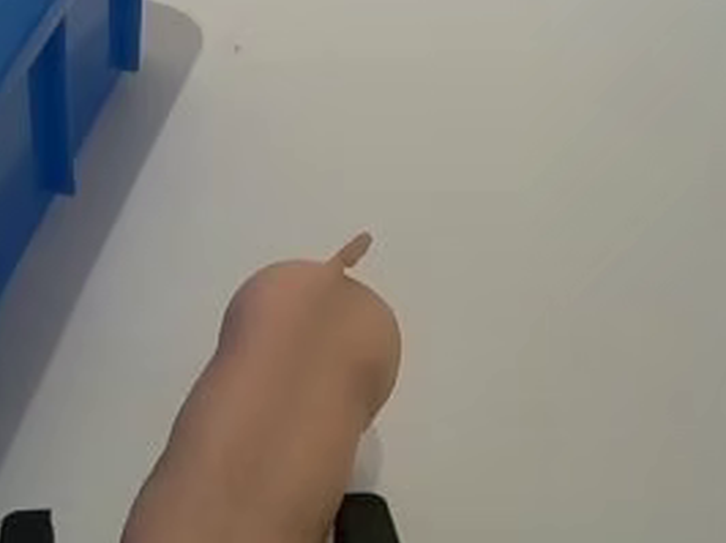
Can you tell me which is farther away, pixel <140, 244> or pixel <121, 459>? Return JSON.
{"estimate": "pixel <140, 244>"}
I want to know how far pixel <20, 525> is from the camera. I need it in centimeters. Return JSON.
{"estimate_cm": 15.9}
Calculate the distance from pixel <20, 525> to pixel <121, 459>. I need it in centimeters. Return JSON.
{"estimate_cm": 4.2}
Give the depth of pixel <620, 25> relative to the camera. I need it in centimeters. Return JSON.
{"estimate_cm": 31.8}
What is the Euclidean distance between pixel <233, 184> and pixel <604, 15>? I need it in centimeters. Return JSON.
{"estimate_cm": 13.0}
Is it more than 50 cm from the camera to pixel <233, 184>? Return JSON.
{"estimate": false}
